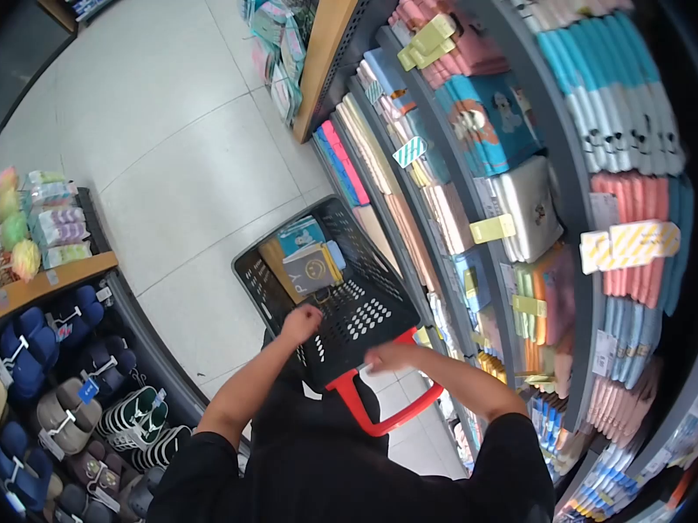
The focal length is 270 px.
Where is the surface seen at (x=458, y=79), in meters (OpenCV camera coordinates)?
(0.166, -0.276, 0.313)

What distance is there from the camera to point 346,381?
703 mm

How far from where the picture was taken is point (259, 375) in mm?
434

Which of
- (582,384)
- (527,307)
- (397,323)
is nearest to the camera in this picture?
(582,384)

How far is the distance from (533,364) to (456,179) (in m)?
0.489

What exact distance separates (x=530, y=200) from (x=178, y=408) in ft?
5.807

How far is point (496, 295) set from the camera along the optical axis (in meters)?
0.495

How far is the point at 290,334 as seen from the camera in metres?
0.546

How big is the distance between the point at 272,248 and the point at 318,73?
80.6 centimetres

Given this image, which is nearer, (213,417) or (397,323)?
(213,417)

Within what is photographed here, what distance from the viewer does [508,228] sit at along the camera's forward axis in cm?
39.8

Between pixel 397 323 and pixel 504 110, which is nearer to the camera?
pixel 504 110

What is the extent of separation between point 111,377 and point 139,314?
479 millimetres

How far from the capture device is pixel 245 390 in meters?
0.390

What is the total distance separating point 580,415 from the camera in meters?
0.325

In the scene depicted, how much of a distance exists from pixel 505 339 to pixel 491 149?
1.379ft

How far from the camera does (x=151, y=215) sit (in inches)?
44.34

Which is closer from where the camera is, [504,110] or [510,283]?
[504,110]

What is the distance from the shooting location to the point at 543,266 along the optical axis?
15.81 inches

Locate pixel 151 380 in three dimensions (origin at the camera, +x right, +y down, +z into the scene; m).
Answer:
(-1.120, 0.668, 1.096)

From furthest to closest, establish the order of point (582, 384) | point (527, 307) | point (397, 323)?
point (397, 323), point (527, 307), point (582, 384)

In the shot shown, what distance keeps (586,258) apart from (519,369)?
1.488 feet

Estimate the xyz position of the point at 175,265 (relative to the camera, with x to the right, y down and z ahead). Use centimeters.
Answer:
(-90.9, 1.4, 119.8)
